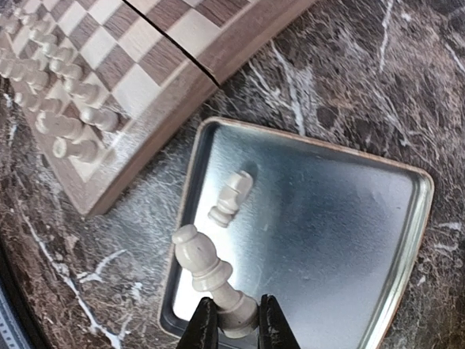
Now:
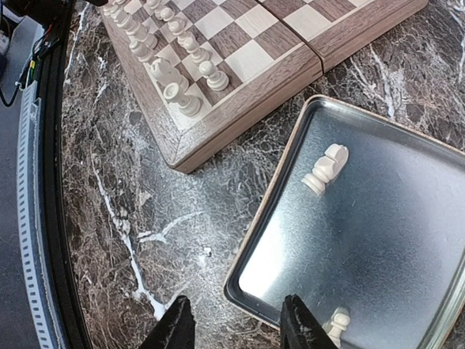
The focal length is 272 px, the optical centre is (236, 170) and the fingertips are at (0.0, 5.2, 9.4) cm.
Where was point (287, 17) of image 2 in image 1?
[171, 30]
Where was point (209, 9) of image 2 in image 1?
[93, 31]
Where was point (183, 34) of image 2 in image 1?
[68, 70]
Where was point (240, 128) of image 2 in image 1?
[138, 165]
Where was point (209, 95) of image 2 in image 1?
[102, 135]
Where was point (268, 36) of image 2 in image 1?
[152, 58]
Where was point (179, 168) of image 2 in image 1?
[91, 214]
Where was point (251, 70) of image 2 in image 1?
[138, 101]
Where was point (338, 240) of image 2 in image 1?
[255, 266]
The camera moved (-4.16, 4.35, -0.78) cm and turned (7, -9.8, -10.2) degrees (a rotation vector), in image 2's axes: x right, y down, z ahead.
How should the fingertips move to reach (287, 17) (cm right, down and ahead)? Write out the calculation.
Match in image 1: (171, 30)
Lens distortion: too large to triangulate
Estimated depth ≈ 19.8 cm
Right of the camera ≈ 4.2 cm
Down from the camera ≈ -12.7 cm
Offset = (right, down, depth) − fingertips = (4.2, -12.7, 19.8) − (0.0, 5.2, 9.4) = (4.2, -17.9, 10.4) cm
Is that point where the fingertips would close? no
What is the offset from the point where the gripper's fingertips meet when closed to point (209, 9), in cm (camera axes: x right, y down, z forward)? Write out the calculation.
Match in image 1: (93, 31)
Lens distortion: too large to triangulate
Estimated depth ≈ 22.8 cm
Right of the camera ≈ -2.5 cm
Down from the camera ≈ -15.4 cm
Offset = (right, down, depth) − fingertips = (-2.5, -15.4, 22.8) − (0.0, 5.2, 9.4) = (-2.5, -20.6, 13.4) cm
Is that point where the fingertips would close? no
